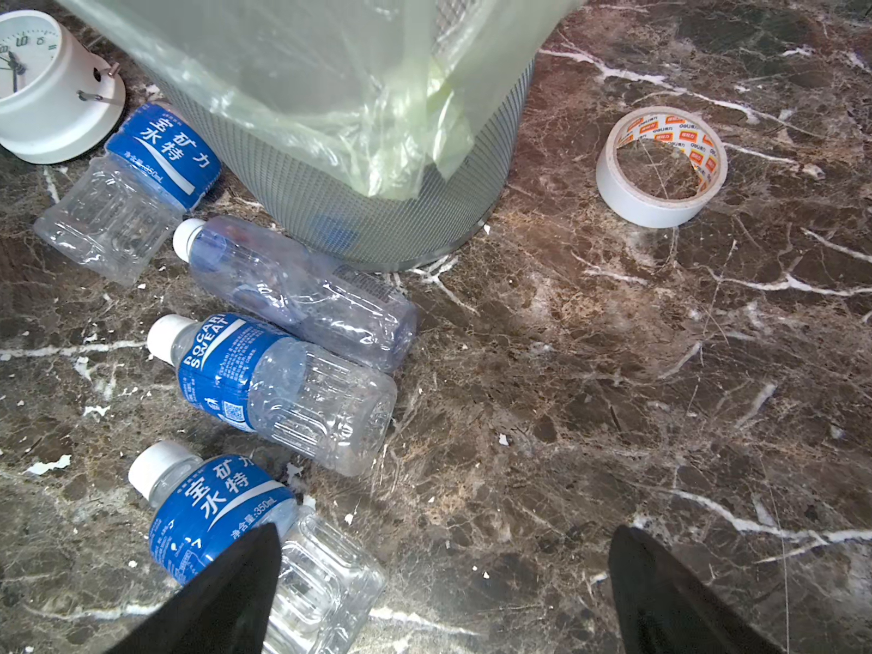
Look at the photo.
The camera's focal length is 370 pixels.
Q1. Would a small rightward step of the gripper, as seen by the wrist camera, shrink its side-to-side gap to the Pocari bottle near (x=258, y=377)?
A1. no

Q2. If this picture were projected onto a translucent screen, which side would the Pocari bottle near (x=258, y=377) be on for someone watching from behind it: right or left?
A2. right

